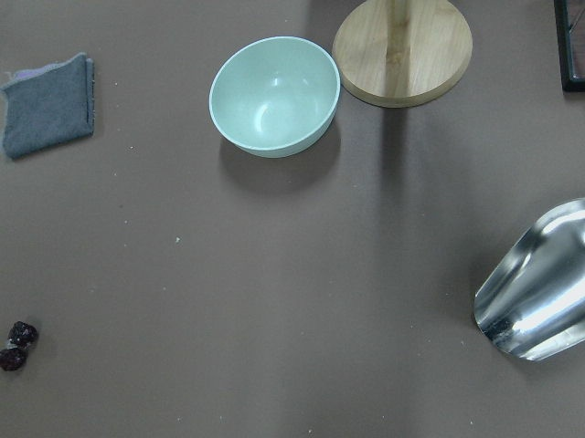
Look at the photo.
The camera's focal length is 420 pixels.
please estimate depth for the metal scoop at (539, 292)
13.5 in
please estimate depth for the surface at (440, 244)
15.5 in
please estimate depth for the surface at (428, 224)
15.8 in
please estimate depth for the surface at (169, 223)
18.1 in
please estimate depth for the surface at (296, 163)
17.8 in
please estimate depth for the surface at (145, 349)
16.5 in
